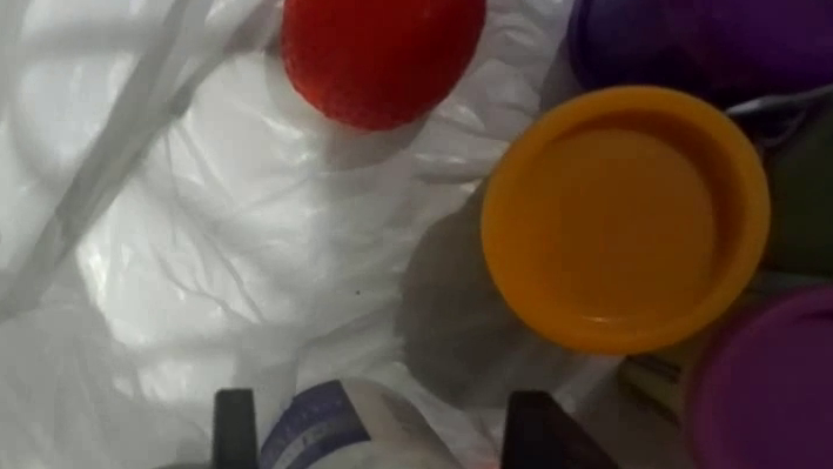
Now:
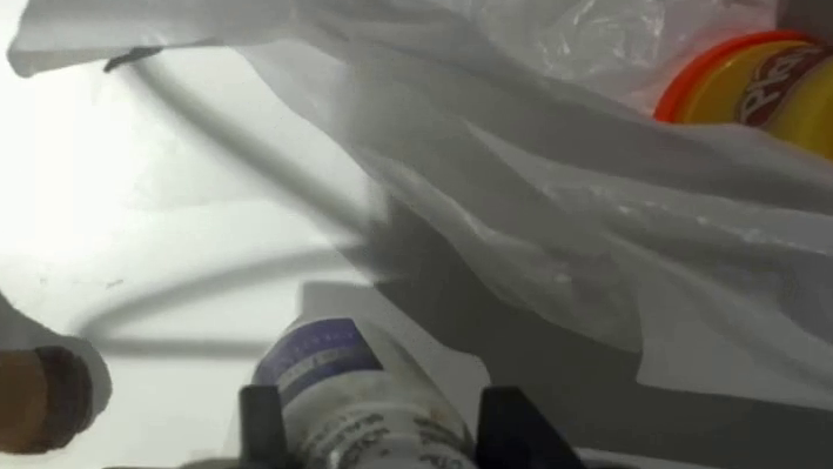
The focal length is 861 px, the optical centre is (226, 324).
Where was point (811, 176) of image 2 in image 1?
out of view
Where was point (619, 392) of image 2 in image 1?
out of view
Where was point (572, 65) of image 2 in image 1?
out of view
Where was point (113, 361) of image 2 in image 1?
out of view
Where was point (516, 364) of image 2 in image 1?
out of view
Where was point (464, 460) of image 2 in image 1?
moved
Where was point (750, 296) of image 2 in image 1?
out of view
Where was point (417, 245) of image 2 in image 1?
out of view
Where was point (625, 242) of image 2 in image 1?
out of view
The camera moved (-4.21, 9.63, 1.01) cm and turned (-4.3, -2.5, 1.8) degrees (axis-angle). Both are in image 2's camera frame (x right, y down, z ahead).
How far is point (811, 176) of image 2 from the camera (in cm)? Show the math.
In image 1: out of view, so can't triangulate
Depth ≈ 15.4 cm
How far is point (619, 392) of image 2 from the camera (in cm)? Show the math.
In image 1: out of view, so can't triangulate
Depth ≈ 25.0 cm
